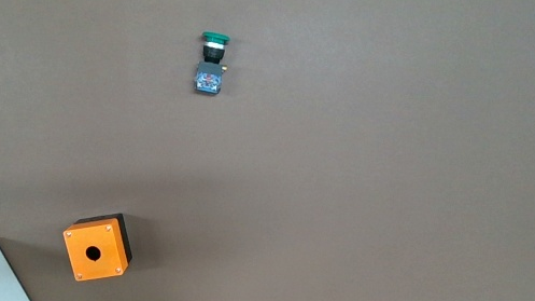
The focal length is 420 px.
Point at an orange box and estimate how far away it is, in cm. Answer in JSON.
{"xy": [98, 248], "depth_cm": 59.5}
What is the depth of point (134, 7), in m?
0.57
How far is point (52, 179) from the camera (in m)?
0.64
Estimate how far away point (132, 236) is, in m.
0.66
